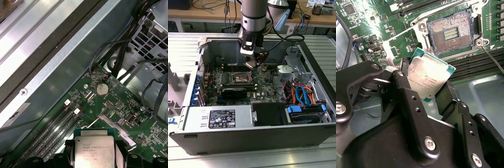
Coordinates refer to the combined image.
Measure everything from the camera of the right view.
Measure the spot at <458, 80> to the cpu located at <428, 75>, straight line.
11.6 centimetres
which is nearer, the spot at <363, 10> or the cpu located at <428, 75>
The cpu located at <428, 75>
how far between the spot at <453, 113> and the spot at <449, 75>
4.6 centimetres
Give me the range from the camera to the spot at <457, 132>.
9.2 centimetres
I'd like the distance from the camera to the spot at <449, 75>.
14.5 centimetres
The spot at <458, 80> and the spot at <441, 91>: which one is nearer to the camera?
The spot at <441, 91>
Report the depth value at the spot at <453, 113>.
11.4 centimetres
